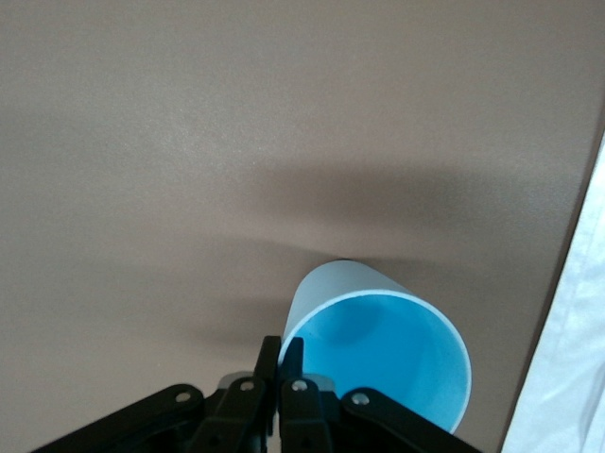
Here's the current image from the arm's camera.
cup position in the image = (378,349)
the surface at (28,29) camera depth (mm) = 195
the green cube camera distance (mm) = Green cube not found.
